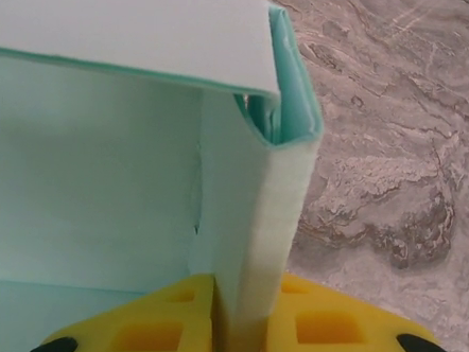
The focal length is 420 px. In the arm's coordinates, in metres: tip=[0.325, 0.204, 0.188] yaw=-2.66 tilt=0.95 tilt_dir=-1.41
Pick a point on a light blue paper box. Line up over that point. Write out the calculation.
Light blue paper box: pixel (106, 137)
Where the gripper would land: (114, 315)
Error right in the image: about -0.029 m
Error up in the image: about 0.047 m
Image right, in the arm's axes = (cos(yaw), sin(yaw)) = (cos(-2.66), sin(-2.66)) = (-0.886, -0.463)
Image up, in the arm's axes = (-sin(yaw), cos(yaw)) = (0.463, -0.886)
Move = error right * image right + error up * image up = -0.029 * (-0.886, -0.463) + 0.047 * (0.463, -0.886) = (0.047, -0.028) m
New position = tip + move = (0.325, 0.204) + (0.047, -0.028) = (0.372, 0.176) m
Length of the move = sqrt(0.047^2 + (-0.028)^2) = 0.055 m
Lined up before the move (within 0.02 m)? 0.055 >= 0.02, so no
